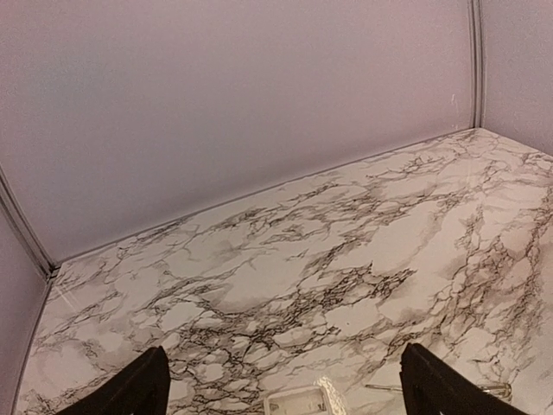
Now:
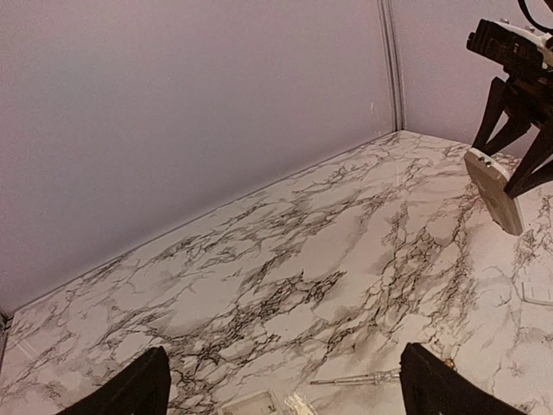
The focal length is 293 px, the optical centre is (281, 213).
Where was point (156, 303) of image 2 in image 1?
[212, 273]
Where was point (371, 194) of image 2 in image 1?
[447, 191]
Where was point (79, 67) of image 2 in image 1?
[153, 24]
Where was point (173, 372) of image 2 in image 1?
[220, 350]
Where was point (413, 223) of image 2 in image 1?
[488, 229]
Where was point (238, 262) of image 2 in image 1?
[304, 242]
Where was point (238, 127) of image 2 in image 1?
[317, 101]
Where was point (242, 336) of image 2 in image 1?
[300, 323]
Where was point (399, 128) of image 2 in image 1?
[477, 125]
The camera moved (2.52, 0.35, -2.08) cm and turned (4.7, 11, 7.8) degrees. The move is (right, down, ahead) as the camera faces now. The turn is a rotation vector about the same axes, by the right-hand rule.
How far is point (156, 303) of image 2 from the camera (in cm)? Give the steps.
Match in image 1: (212, 273)
Lens distortion: too large to triangulate
Estimated depth ≈ 37.8 cm
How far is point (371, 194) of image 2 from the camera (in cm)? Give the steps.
Match in image 1: (447, 191)
Lens distortion: too large to triangulate
Estimated depth ≈ 52.0 cm
